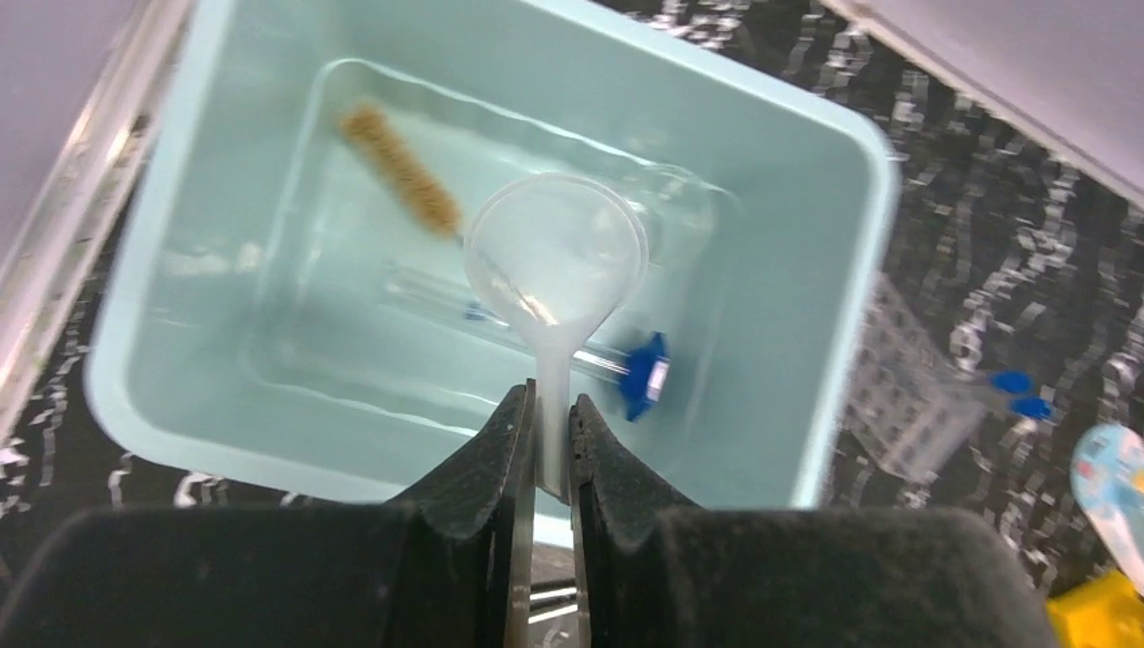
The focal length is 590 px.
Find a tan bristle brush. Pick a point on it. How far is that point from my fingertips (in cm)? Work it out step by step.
Where the fingertips would meet: pixel (552, 399), depth ~ 14.9 cm
Tan bristle brush: pixel (367, 128), depth ~ 33.0 cm
Ahead = object depth - fingertip depth = 33.0 - 14.9 = 18.1 cm
Right of the fingertips ~ -10.8 cm
Down from the fingertips ~ -13.2 cm
Distance = sqrt(ahead**2 + right**2 + down**2) = sqrt(18.1**2 + (-10.8)**2 + (-13.2)**2) = 24.9 cm
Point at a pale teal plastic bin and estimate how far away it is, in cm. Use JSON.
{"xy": [275, 381], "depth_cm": 31.8}
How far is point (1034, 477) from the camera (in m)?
0.467
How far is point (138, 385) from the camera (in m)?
0.204
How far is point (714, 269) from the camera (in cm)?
37.0
